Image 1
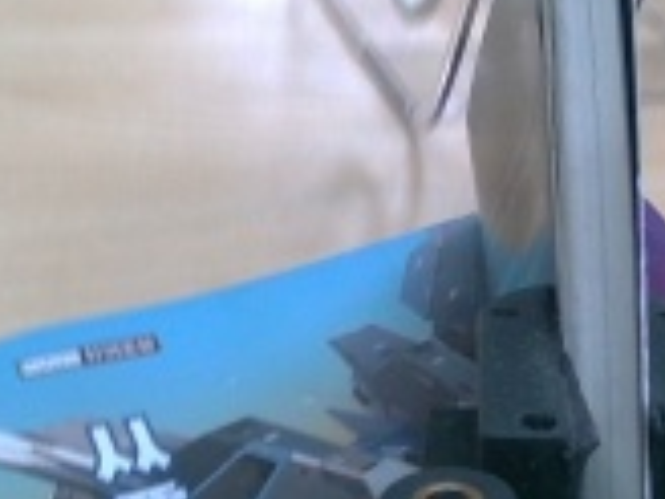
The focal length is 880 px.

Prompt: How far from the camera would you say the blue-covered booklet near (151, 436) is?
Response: 19.0 cm

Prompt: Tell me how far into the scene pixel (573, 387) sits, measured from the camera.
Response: 8.3 cm

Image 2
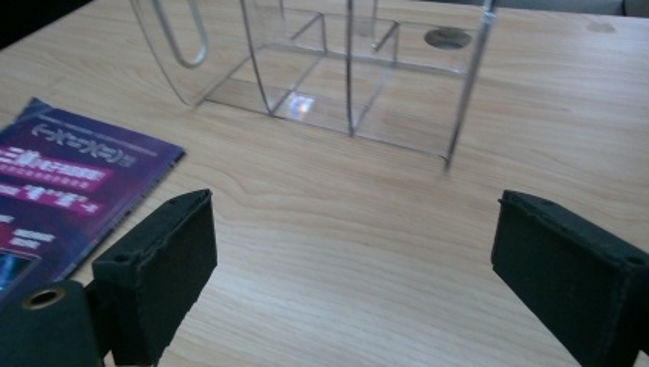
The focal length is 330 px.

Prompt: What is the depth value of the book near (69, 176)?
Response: 26.6 cm

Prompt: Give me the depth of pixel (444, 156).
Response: 25.2 cm

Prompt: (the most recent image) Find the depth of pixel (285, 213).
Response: 23.4 cm

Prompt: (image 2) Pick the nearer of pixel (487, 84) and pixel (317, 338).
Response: Pixel (317, 338)

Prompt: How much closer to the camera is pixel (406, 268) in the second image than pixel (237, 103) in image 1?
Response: 9.4 cm

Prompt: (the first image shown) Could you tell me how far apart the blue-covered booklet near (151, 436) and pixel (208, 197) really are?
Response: 8.6 cm

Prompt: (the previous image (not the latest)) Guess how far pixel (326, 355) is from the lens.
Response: 21.1 cm

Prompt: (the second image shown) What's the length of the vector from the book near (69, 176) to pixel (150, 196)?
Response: 7.4 cm

